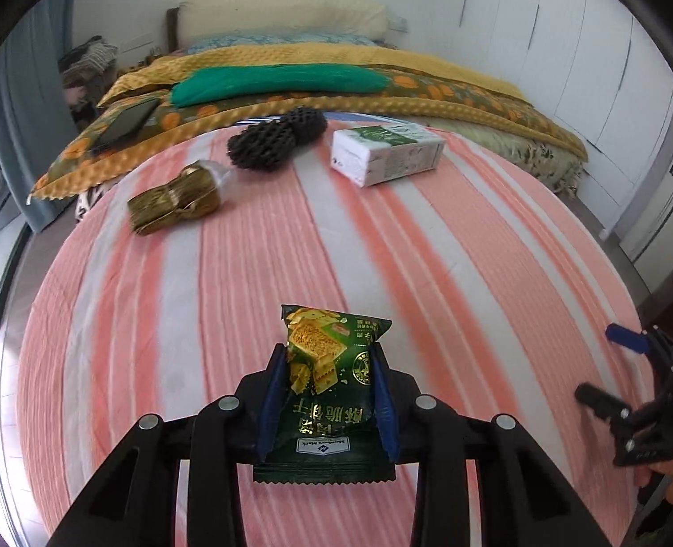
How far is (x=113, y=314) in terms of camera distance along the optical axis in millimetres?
132

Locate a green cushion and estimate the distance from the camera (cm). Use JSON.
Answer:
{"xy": [276, 80], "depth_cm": 31.3}

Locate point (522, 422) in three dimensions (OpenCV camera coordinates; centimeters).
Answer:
(11.4, 8.7, 11.8)

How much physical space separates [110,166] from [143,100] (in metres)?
0.204

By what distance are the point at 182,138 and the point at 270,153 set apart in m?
0.183

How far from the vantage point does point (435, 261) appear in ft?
0.618

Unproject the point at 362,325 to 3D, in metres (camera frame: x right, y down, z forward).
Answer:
(0.012, 0.023, 0.122)

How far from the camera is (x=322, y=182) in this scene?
0.768ft

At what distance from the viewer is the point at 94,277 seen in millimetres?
146

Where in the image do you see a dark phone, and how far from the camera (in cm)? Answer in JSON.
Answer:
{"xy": [125, 122], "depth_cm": 25.9}

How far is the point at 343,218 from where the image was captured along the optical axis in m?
0.206

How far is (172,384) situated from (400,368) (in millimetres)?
122

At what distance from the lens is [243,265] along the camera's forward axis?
0.168m

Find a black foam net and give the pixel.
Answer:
[276,138]

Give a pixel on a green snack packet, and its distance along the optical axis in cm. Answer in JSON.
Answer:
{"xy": [336, 327], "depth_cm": 11.8}

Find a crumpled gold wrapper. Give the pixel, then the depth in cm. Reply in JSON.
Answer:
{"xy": [178, 200], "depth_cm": 17.5}

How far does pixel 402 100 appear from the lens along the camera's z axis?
421 mm

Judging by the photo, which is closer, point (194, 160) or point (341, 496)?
point (341, 496)

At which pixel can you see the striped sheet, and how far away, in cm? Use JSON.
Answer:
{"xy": [462, 256], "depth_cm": 19.6}

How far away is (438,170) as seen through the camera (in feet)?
0.923

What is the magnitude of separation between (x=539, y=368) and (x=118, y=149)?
0.498 m

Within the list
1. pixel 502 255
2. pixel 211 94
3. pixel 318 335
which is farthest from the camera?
pixel 211 94

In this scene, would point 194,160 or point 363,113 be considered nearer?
point 194,160
